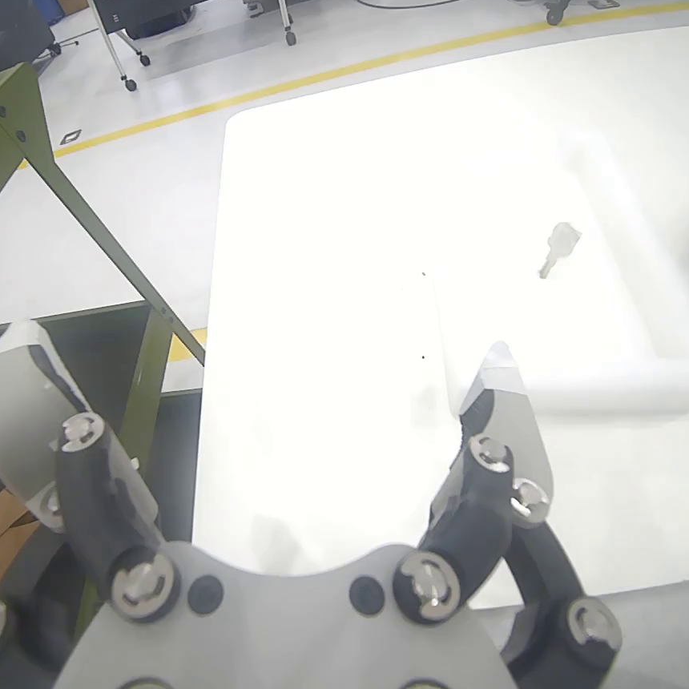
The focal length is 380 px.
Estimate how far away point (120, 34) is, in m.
3.167
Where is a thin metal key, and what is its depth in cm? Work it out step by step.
Location: (565, 234)
Opposite edges: (540, 277), (571, 224)
Apparent span = √((571 − 540)² + (277 − 224)²) = 61 px
True span ≈ 4.5 cm
Depth = focal length × true span ÷ apparent span = 380 × 4.5 ÷ 61 = 28.0 cm
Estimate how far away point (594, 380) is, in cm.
24.8
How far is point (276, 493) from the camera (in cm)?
27.4
